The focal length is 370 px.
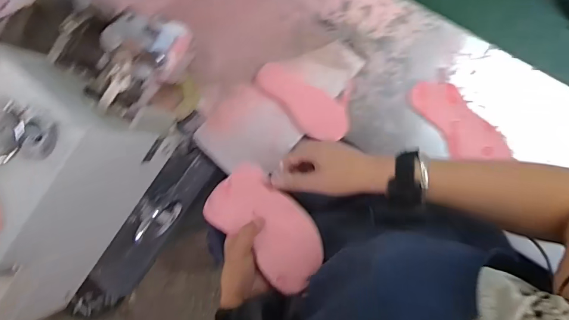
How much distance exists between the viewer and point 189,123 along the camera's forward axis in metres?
0.67

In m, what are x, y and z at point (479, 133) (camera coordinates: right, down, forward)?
(0.296, -0.040, 0.563)

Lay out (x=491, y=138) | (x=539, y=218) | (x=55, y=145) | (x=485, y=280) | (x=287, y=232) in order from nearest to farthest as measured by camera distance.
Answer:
(x=485, y=280) < (x=539, y=218) < (x=55, y=145) < (x=287, y=232) < (x=491, y=138)

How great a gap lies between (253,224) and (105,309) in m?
1.32

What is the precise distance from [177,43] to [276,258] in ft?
1.12

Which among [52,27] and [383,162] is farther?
[52,27]

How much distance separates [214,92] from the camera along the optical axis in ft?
2.14

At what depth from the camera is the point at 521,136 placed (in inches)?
22.46

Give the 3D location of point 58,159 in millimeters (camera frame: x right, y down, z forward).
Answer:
(-259, -1, 431)

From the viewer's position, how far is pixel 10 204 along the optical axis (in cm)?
42.5

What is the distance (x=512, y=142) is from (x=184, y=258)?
1.29 metres

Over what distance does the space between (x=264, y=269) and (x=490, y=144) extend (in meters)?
0.38

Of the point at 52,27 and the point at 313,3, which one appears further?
the point at 313,3

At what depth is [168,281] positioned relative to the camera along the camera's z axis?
59.56 inches

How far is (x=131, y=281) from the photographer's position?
0.76 meters

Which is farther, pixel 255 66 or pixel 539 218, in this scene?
pixel 255 66

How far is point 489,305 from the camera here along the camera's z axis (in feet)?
0.84

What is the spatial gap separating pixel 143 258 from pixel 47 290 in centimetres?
18.7

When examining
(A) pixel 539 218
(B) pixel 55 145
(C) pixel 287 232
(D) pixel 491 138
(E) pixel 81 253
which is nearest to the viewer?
(A) pixel 539 218

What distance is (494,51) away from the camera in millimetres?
569

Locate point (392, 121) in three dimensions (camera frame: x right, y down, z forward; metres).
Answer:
(0.173, -0.061, 0.593)

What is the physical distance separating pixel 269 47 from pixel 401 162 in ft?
1.05

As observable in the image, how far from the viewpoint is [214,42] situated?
645mm
